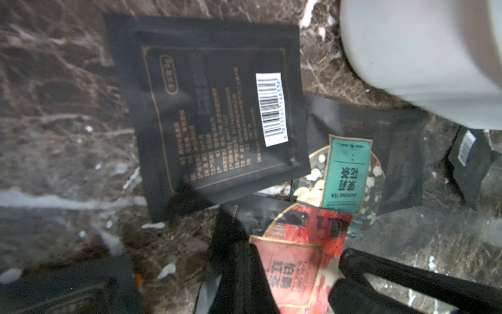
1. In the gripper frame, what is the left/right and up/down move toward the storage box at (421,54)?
0.079 m to the right / 0.089 m up
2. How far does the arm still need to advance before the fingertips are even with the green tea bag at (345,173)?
0.034 m
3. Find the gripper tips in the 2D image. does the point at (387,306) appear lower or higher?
Lower
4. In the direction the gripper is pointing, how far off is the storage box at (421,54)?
0.027 m
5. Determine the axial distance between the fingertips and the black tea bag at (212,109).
0.019 m
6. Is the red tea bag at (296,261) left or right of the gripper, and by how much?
0.028 m to the right
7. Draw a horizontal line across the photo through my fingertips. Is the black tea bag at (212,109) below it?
No
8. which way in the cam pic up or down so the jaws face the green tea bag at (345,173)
Up
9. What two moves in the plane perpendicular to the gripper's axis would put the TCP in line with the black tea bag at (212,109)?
0.016 m to the left / 0.068 m up
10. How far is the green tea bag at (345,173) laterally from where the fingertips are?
0.064 m to the right
